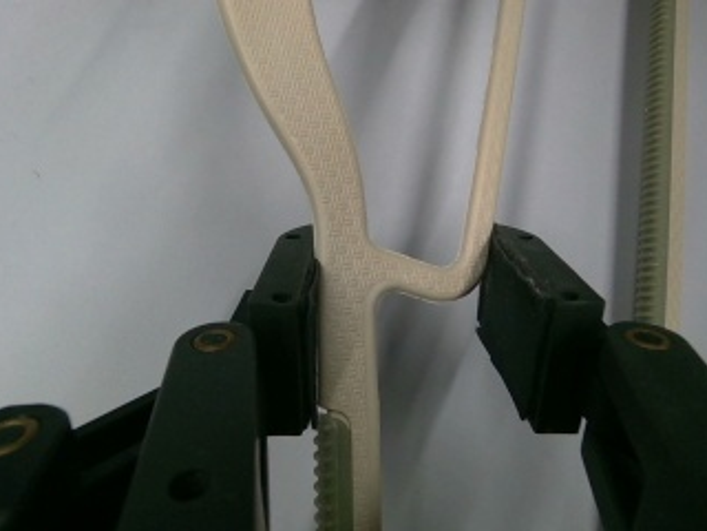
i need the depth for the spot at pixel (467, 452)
113 mm
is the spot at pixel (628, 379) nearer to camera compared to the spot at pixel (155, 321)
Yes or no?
yes
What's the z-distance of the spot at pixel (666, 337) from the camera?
71 mm
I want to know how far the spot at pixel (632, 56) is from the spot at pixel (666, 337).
106 mm
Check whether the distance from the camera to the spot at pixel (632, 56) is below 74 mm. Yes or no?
no
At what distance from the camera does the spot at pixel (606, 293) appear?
113 mm
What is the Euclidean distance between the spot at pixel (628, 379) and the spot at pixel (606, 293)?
57 mm
